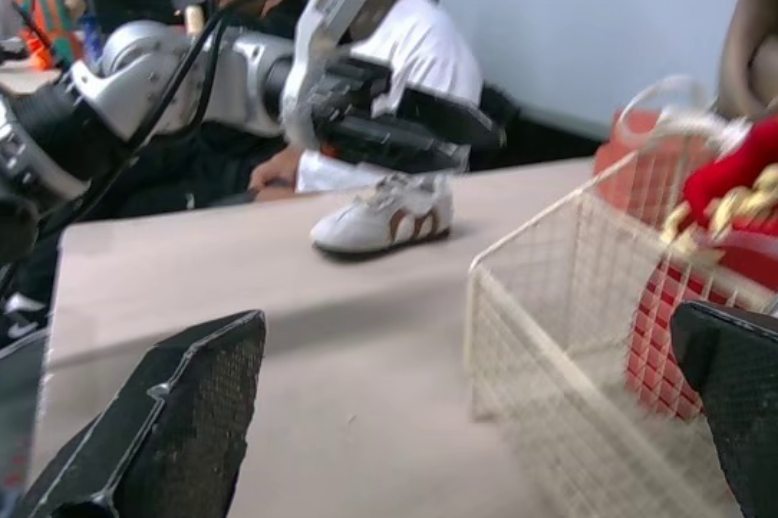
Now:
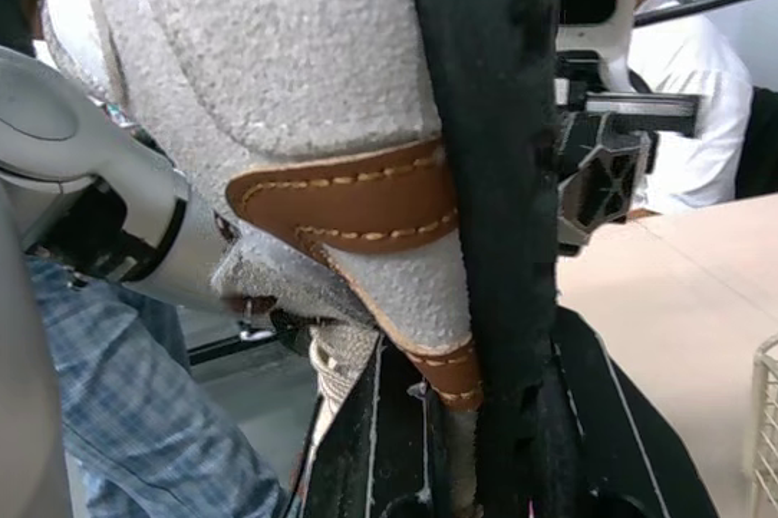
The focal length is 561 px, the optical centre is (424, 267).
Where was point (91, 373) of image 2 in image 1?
out of view
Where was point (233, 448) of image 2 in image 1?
out of view
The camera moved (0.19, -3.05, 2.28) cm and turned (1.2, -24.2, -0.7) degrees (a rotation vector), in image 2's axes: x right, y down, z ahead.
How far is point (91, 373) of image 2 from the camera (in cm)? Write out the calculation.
In image 1: out of view, so can't triangulate
Estimated depth: about 63.7 cm
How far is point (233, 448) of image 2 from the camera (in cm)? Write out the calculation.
In image 1: out of view, so can't triangulate
Estimated depth: about 73.2 cm
